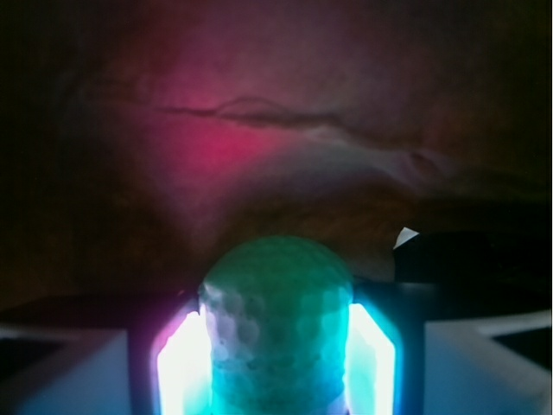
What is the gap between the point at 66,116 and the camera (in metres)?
0.086

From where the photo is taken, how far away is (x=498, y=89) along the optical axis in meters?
0.080

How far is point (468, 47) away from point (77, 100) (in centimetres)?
12.0

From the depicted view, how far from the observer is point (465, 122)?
82 millimetres

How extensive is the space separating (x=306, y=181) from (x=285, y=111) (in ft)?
0.070

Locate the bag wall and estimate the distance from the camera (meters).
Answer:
(258, 121), 0.083 meters

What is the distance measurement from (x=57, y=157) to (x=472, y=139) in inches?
5.07

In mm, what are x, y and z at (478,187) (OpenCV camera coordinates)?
(66, -7, 83)

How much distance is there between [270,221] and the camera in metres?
0.082

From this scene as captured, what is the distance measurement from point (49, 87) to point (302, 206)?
0.088m

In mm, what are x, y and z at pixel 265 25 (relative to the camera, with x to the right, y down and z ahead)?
(1, -53, 79)

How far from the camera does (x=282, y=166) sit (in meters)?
0.080

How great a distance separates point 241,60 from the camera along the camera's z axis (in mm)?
81

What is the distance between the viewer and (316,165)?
8.0 centimetres

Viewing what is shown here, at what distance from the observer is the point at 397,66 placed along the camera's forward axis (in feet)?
0.261
